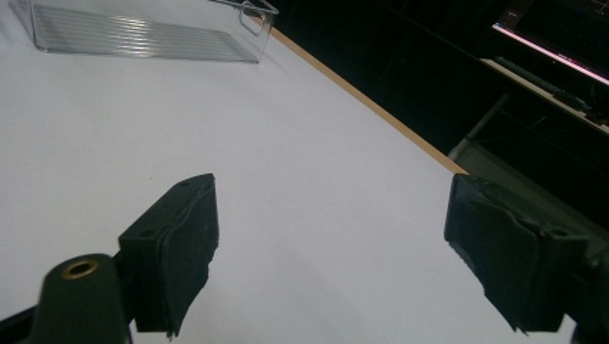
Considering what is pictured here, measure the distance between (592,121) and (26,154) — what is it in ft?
4.622

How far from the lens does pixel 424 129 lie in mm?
1731

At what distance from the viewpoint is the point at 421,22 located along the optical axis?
145.8 centimetres

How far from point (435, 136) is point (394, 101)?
31.4 centimetres

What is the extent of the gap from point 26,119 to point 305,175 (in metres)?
0.206

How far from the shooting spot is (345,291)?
204 mm

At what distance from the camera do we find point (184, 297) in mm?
71

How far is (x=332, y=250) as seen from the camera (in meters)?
0.228

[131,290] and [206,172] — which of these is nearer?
[131,290]

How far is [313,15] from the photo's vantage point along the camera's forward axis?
1474mm

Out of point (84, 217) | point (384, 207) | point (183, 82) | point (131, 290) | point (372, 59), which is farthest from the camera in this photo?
point (372, 59)

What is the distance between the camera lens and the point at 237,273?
0.605ft

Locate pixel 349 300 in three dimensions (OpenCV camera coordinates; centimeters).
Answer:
(3.0, 8.3, 20.1)

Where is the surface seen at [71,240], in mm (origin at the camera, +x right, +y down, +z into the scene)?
(-121, 36, 162)

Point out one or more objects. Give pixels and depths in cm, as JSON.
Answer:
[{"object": "ribbed bin", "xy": [144, 36], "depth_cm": 35.6}, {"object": "white table", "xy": [287, 187], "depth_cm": 26.2}]

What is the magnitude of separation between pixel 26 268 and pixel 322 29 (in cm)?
155.7

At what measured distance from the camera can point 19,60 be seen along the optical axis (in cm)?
24.9

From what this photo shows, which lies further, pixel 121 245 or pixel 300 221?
pixel 300 221
